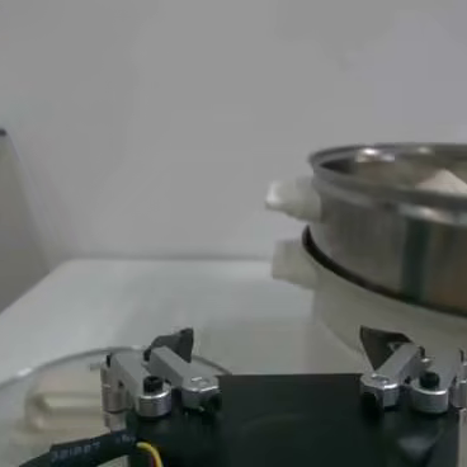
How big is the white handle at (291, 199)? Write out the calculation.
True span ≈ 4.4 cm
Edges: (265, 199), (319, 199)
Span in pixels = 319 - 265 = 54 px
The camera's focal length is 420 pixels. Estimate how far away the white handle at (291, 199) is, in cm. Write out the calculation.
Depth = focal length · true span / span in pixels = 420 · 4.4 / 54 = 34.2 cm
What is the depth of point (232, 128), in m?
0.673
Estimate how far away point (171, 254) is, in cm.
74.4
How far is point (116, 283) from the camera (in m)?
0.640
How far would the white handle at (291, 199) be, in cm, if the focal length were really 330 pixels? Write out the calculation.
Depth = focal length · true span / span in pixels = 330 · 4.4 / 54 = 26.9 cm
